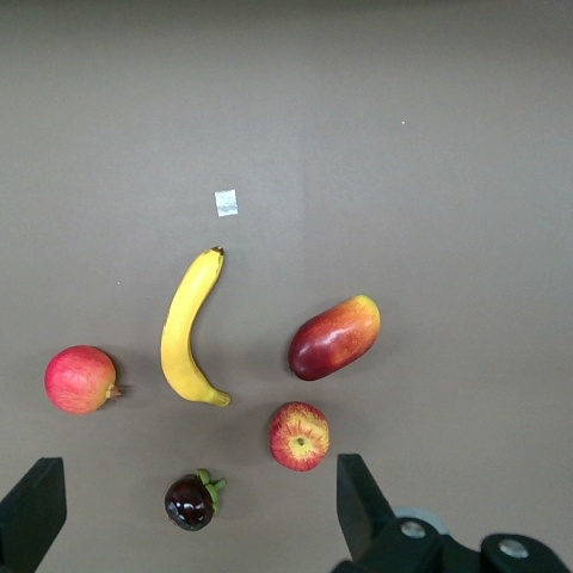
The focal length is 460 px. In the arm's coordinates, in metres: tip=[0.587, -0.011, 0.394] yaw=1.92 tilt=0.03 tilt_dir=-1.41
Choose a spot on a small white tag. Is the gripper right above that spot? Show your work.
Small white tag: at (226, 203)
Spot straight below the gripper: (234, 315)
Offset right in the image ≈ -0.007 m
Offset up in the image ≈ 0.135 m
Image right, in the arm's axes = (cos(yaw), sin(yaw)) = (cos(1.92), sin(1.92)) = (-0.342, 0.940)
Image up, in the arm's axes = (-sin(yaw), cos(yaw)) = (-0.940, -0.342)
Move = offset right × image right + offset up × image up = -0.007 × (-0.342, 0.940) + 0.135 × (-0.940, -0.342) = (-0.125, -0.053) m
New position = tip + move = (0.587, -0.011) + (-0.125, -0.053) = (0.462, -0.064) m
Distance to move = √((-0.125)² + (-0.053)²) = 0.136 m
Lined up (within 0.02 m)? 0.136 ≥ 0.02, so no
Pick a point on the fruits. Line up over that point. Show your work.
Fruits: at (190, 505)
Spot straight below the gripper: (234, 315)
Offset right in the image ≈ -0.050 m
Offset up in the image ≈ -0.201 m
Image right, in the arm's axes = (cos(yaw), sin(yaw)) = (cos(1.92), sin(1.92)) = (-0.342, 0.940)
Image up, in the arm's axes = (-sin(yaw), cos(yaw)) = (-0.940, -0.342)
Move = offset right × image right + offset up × image up = -0.050 × (-0.342, 0.940) + (-0.201) × (-0.940, -0.342) = (0.206, 0.022) m
New position = tip + move = (0.587, -0.011) + (0.206, 0.022) = (0.793, 0.011) m
Distance to move = √(0.206² + 0.022²) = 0.207 m
Lined up already (within 0.02 m)? 0.207 ≥ 0.02, so no
